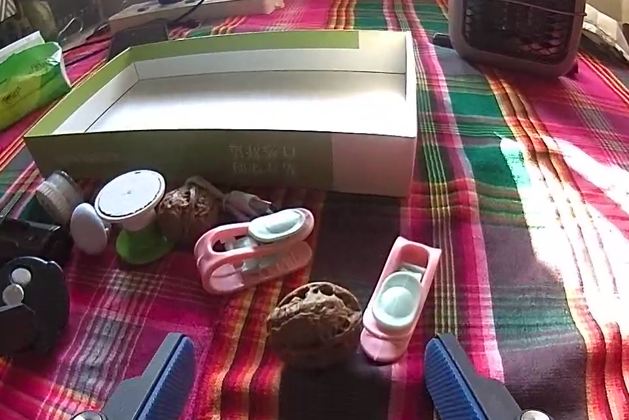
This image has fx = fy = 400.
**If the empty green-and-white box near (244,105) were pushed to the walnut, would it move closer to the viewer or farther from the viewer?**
closer

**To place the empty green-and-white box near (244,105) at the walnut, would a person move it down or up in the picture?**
down

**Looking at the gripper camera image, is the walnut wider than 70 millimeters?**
no

